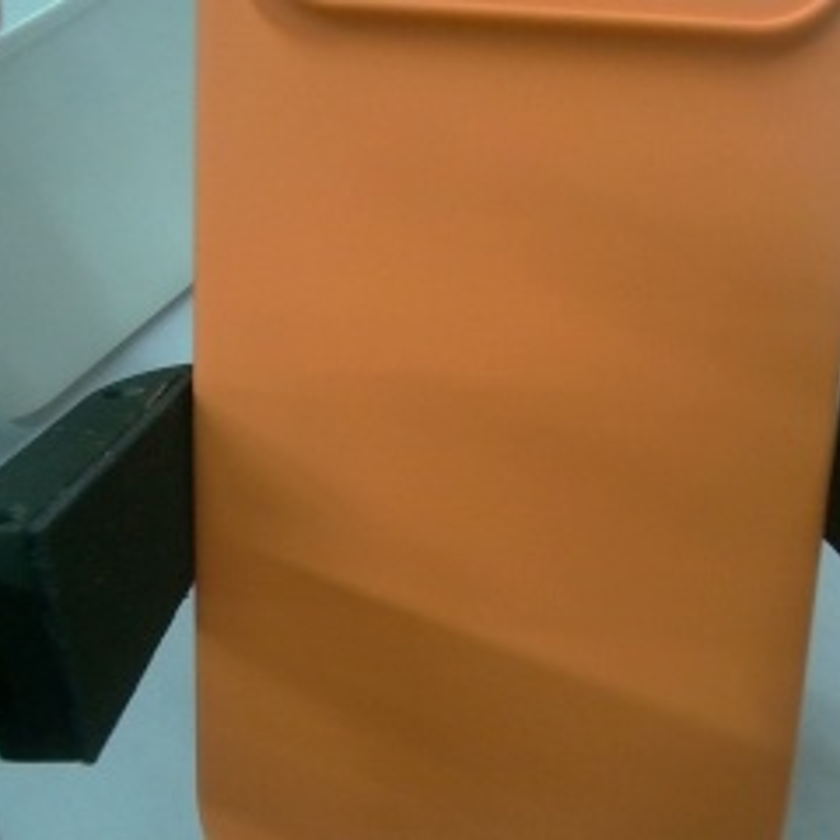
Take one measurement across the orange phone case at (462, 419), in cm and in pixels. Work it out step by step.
Physical span ≈ 7.0 cm
Opposite edges: (197, 419), (831, 419)
Apparent span = 831 - 197 = 634 px
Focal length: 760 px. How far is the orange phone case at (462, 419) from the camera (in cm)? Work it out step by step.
Distance = focal length * physical span / apparent span = 760 * 7.0 / 634 = 8.4 cm
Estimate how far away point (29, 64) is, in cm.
20.3
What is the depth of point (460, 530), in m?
0.08
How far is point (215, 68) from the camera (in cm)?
8.9
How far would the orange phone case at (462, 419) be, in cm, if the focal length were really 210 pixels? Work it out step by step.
Distance = focal length * physical span / apparent span = 210 * 7.0 / 634 = 2.3 cm
